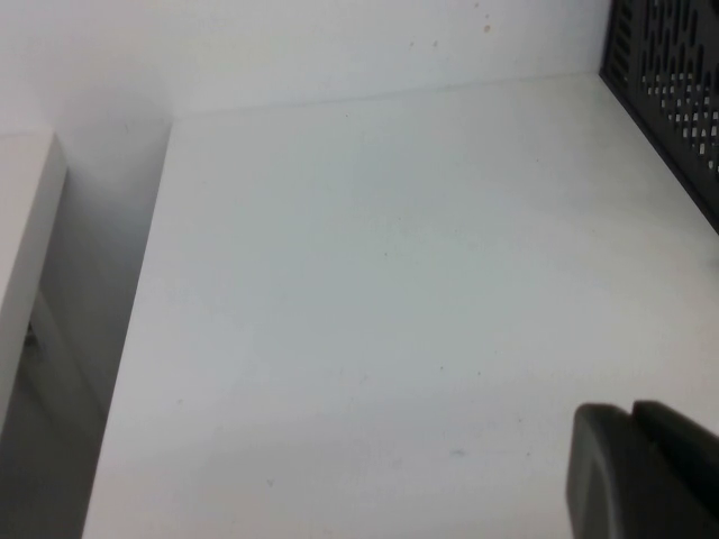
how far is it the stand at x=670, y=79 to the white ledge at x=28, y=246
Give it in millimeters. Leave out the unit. 449
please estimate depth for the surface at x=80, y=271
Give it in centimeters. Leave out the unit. 65.9
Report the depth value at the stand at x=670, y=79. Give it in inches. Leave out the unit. 18.3
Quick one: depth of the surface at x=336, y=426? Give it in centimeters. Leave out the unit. 32.0
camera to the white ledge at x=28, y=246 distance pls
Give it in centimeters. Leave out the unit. 46.4
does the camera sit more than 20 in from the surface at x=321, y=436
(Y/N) N
